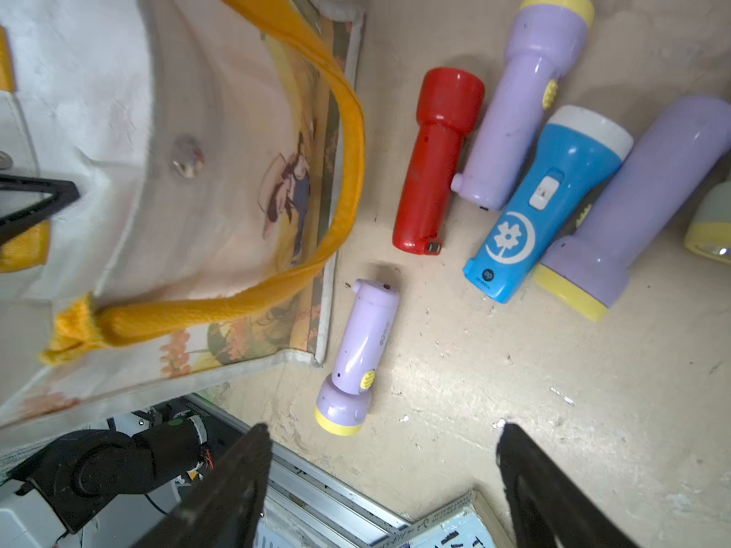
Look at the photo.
Question: What distance separates the surface at [313, 62] from the camera, in centimeters? Roughly is fine.
Answer: 17 cm

Question: How much distance separates the camera from the surface at [434, 160], in centimeters? Roughly is fine.
Answer: 22 cm

Question: How far would I have to move to get from the surface at [313, 62] to the surface at [434, 160] in a straight line, in centimeters? Roughly is fine.
Answer: 10 cm

Question: Does the surface at [39, 226] appear deeper in the image than the surface at [506, 105]? Reply YES or NO.
Answer: YES

Question: Compare the depth of the surface at [547, 130] and the surface at [93, 179]; which is closer to the camera?
Answer: The surface at [547, 130]

Question: Estimate the distance between the camera and the surface at [662, 501]. Answer in centimeters. Roughly is fine.
Answer: 18 cm

Question: I'd like to know the distance between the surface at [93, 179] and the surface at [39, 226]. Answer in centimeters. Roughly is fine.
Answer: 5 cm

